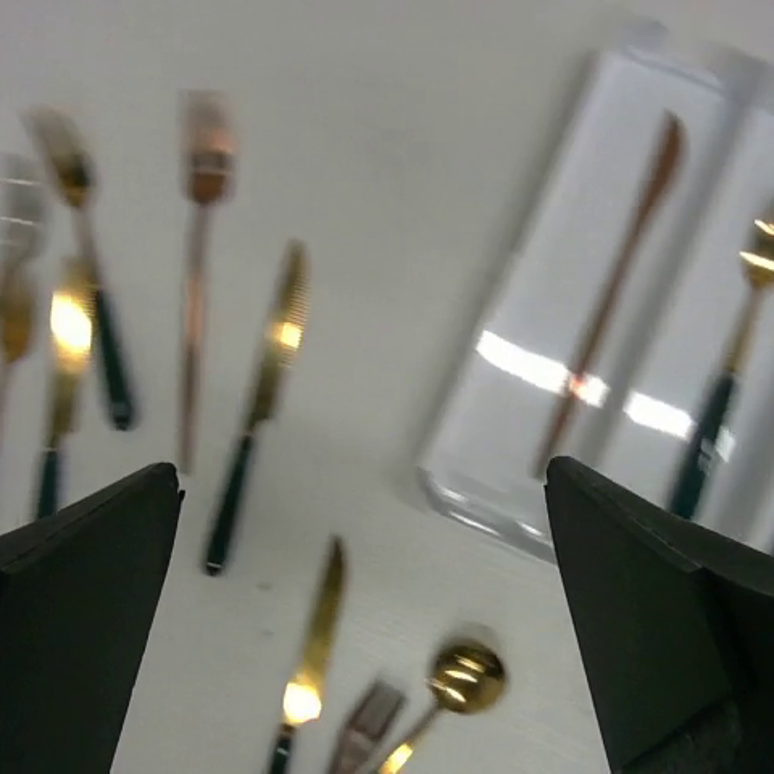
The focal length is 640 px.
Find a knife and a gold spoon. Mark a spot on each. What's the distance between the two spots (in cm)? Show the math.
Knife: pixel (286, 326), depth ≈ 36.3 cm
Gold spoon: pixel (468, 676), depth ≈ 34.8 cm
Gap in the image plane ≈ 21.8 cm
Depth gap = 36.3 - 34.8 = 1.5 cm
Total distance = √(gap in the image plane² + depth gap²) = √(21.8² + 1.5²) = 21.9 cm
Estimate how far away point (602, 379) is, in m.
0.343
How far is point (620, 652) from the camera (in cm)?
10.3
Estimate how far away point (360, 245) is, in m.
0.360
